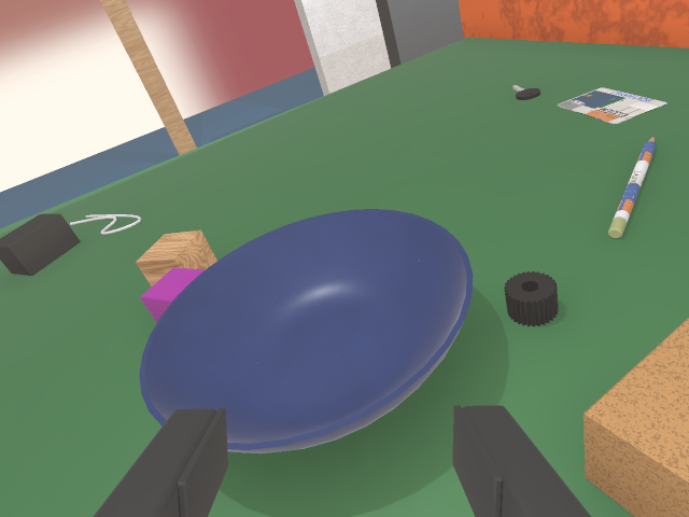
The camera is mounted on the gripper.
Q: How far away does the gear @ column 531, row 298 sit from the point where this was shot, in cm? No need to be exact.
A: 25 centimeters
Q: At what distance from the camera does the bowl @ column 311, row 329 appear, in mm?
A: 303 millimeters
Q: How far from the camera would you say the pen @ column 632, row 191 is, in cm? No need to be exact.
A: 32 centimeters
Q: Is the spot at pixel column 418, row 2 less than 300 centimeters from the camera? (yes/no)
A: yes
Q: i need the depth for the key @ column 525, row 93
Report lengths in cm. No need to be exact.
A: 54 centimeters
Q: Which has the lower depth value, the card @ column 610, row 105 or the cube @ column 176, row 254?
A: the cube
